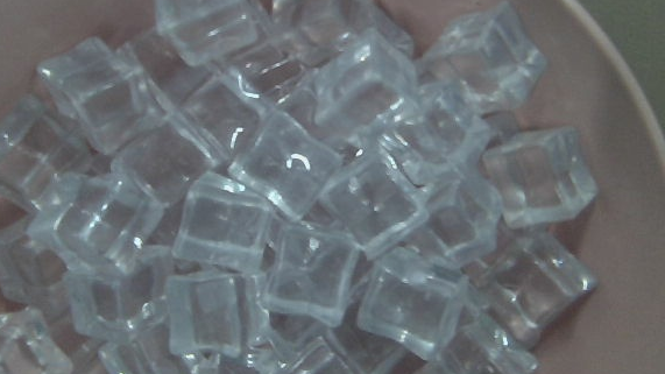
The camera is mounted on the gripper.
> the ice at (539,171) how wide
I'd say 2.5 cm.
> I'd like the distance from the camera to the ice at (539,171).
15.8 cm.
